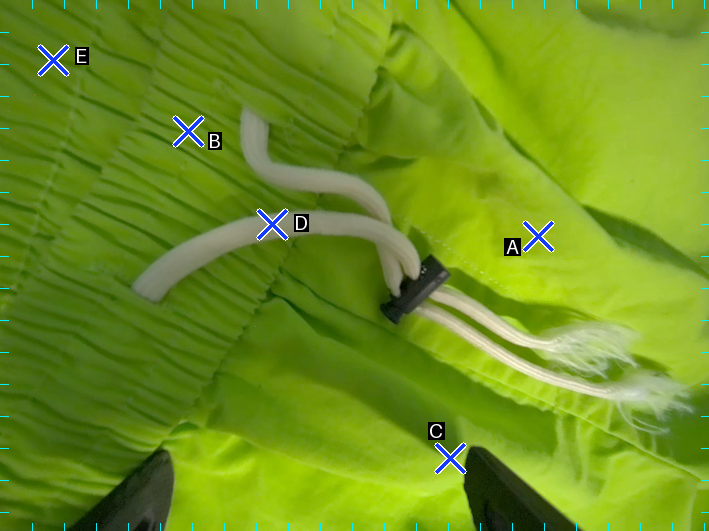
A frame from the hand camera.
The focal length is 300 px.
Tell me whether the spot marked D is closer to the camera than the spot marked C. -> Yes
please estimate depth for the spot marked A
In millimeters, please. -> 123 mm
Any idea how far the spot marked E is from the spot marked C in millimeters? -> 161 mm
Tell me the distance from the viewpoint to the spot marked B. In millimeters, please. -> 75 mm
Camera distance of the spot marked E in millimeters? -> 64 mm
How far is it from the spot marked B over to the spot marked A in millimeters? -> 124 mm
